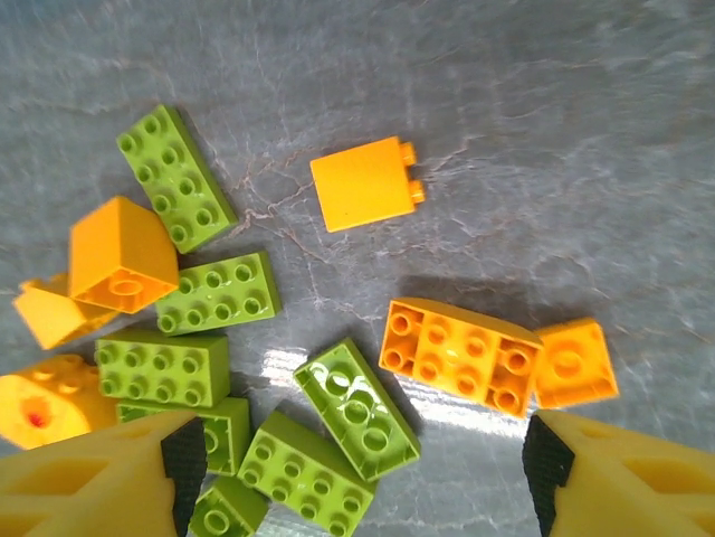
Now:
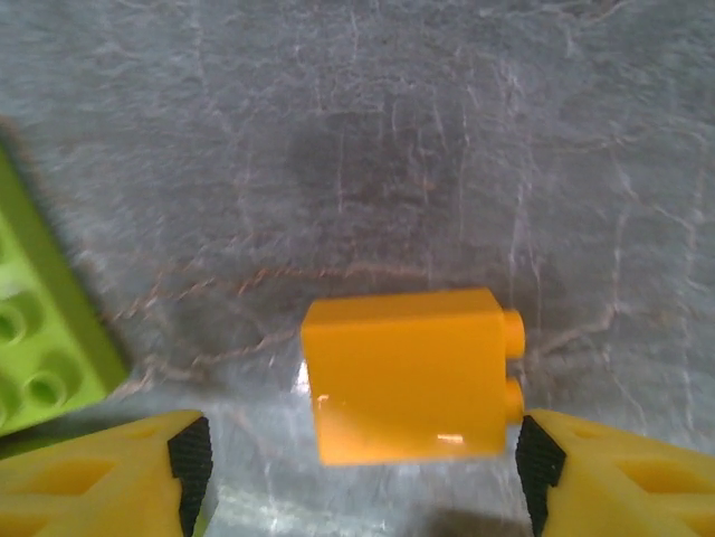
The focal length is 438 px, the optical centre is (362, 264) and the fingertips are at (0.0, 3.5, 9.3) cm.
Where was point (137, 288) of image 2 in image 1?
[240, 173]
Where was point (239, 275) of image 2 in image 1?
[285, 156]
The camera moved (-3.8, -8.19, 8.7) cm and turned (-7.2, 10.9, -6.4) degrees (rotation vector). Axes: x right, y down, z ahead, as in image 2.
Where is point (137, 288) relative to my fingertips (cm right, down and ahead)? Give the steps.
Match in image 1: (240, 173)
Lens distortion: small
Corrected for the turn = (240, 173) rotated by (7.2, -10.9, 6.4) degrees = (153, 85)
Shift in y = 85 − 288 = -203 px
Pixels from centre = 85 − 264 = -179 px
Depth = (focal length × move down − pixels from centre × move ahead) ÷ shift = (438 × (-8.19) − (-179) × 8.7) ÷ (-203) = (-3587.22 − (-1557.3)) ÷ (-203) = -2029.92 ÷ (-203) = 10.0 cm
Right of the camera = (x − centre x) × depth ÷ focal length = (137 − 362) × 10.0 ÷ 438 = -5.1 cm
Down from the camera = (y − centre y) × depth ÷ focal length = (288 − 264) × 10.0 ÷ 438 = 0.5 cm
From the fingertips = (right, down, depth) − fingertips = (-5.1, 0.5, 10.0) − (0.0, 3.5, 9.3) = (-5.1, -3.0, 0.7) cm
If I closed now, would that point be between the fingertips? no
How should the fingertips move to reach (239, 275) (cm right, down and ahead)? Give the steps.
Match in image 1: (285, 156)
Lens distortion: small
Corrected for the turn = (285, 156) rotated by (7.2, -10.9, 6.4) degrees = (207, 74)
Shift in y = 74 − 275 = -201 px
Pixels from centre = 74 − 264 = -190 px
Depth = (focal length × move down − pixels from centre × move ahead) ÷ shift = (438 × (-8.19) − (-190) × 8.7) ÷ (-201) = (-3587.22 − (-1653)) ÷ (-201) = -1934.22 ÷ (-201) = 9.6 cm
Right of the camera = (x − centre x) × depth ÷ focal length = (239 − 362) × 9.6 ÷ 438 = -2.7 cm
Down from the camera = (y − centre y) × depth ÷ focal length = (275 − 264) × 9.6 ÷ 438 = 0.2 cm
From the fingertips = (right, down, depth) − fingertips = (-2.7, 0.2, 9.6) − (0.0, 3.5, 9.3) = (-2.7, -3.3, 0.3) cm
If I closed now, would that point be between the fingertips? no
